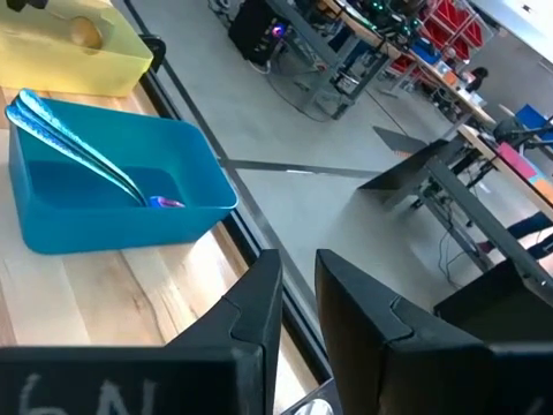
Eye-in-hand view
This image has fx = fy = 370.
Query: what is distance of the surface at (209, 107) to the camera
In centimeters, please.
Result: 245.5 cm
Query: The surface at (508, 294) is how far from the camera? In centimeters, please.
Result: 190.1 cm
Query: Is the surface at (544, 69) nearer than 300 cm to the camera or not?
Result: No
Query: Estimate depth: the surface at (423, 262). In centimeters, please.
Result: 271.1 cm
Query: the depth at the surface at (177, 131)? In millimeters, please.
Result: 416 mm
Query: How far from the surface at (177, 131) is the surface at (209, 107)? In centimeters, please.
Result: 214.3 cm
